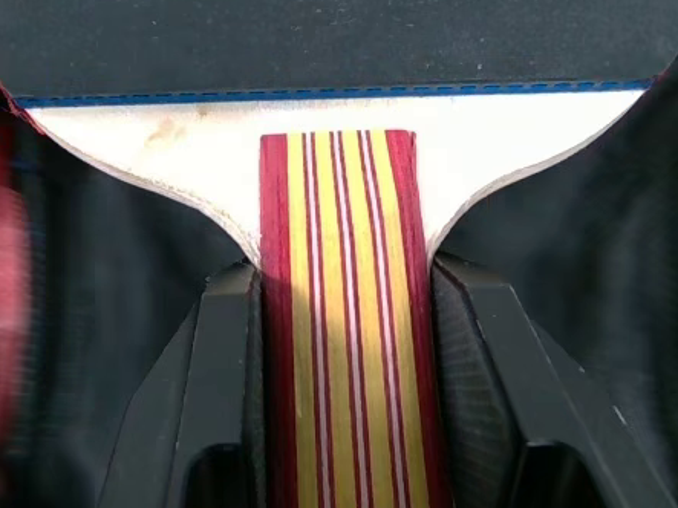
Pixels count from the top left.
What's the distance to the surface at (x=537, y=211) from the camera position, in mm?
110mm
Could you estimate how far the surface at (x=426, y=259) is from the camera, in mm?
92mm
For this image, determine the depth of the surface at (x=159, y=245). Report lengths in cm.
11.3cm
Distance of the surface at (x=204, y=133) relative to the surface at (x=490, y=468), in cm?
6.7cm
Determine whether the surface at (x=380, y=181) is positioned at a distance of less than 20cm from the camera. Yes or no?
yes
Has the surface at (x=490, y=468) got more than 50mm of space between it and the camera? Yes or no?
yes
